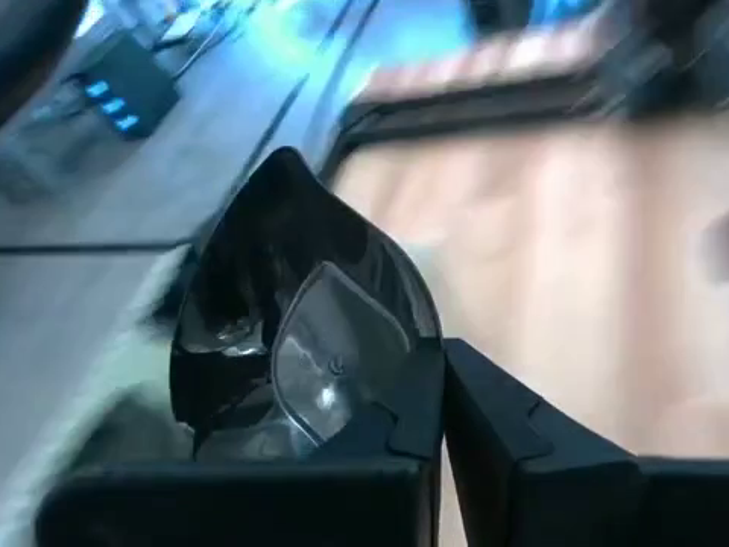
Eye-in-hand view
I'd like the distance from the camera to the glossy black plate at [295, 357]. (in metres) 0.144 m
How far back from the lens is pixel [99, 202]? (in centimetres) 297.0 cm
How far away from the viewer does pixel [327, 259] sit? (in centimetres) 14.4 cm
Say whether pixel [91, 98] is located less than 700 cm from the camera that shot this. yes
